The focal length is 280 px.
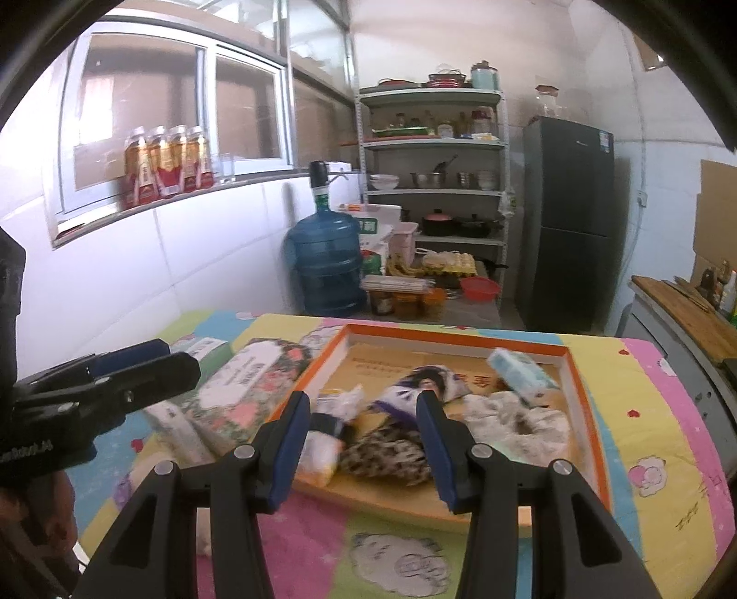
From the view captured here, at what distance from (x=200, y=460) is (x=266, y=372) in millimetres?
114

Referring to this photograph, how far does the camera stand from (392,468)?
188 millimetres

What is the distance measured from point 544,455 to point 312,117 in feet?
6.182

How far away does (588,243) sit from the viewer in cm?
139.3

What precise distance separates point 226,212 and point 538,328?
2023mm

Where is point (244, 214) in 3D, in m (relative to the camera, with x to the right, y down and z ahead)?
(-0.375, -0.335, 0.779)

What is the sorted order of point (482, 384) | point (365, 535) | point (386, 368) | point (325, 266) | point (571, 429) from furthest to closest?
point (325, 266)
point (386, 368)
point (482, 384)
point (571, 429)
point (365, 535)

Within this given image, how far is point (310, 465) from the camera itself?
0.197 meters

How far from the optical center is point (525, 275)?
184.4 cm

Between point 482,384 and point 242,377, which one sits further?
point 482,384

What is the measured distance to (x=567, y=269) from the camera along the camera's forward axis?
1.523 metres

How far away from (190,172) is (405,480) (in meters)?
0.764

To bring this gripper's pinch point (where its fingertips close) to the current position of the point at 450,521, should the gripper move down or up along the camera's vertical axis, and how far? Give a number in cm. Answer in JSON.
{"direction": "down", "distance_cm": 9.5}

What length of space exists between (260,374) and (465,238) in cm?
188.6

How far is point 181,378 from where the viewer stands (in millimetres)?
109

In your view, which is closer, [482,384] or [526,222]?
[482,384]

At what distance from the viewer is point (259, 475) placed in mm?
72

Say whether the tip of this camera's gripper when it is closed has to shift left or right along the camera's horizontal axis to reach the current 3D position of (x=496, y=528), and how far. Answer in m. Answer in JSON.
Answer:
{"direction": "right", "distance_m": 0.029}

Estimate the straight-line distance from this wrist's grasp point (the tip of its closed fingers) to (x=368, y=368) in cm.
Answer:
21.9

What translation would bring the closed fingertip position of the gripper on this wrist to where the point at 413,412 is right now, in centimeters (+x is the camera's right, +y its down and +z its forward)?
(3.8, 3.7, 9.0)

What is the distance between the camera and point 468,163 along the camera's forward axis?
1824mm

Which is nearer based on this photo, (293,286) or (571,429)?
(571,429)

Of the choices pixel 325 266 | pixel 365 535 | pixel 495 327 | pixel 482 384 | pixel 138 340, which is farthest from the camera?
pixel 325 266

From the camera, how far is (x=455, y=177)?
6.223 ft

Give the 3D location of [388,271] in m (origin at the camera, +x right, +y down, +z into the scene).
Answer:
(0.118, -0.255, 1.415)

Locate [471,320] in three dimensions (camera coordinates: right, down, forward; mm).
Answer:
(395, -4, 999)

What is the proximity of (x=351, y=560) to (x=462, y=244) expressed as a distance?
2.106 m
